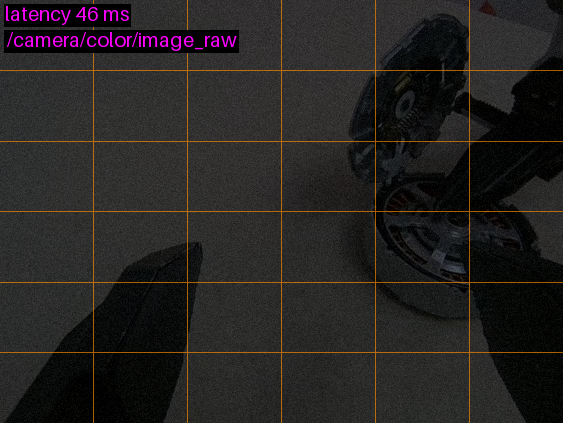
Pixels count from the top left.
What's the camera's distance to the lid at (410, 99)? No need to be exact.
Close to 189 mm.

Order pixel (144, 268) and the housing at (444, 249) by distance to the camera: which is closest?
Closer: pixel (144, 268)

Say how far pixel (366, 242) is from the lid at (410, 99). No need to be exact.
~77 mm

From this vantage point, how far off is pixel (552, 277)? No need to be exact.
Depth: 70 mm.

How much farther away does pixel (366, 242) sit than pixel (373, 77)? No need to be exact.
I'd say 47 mm.

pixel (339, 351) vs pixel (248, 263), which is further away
Pixel (248, 263), it's more distant.

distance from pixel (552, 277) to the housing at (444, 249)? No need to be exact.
That's roughly 125 mm.

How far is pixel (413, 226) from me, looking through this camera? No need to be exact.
About 202 mm.

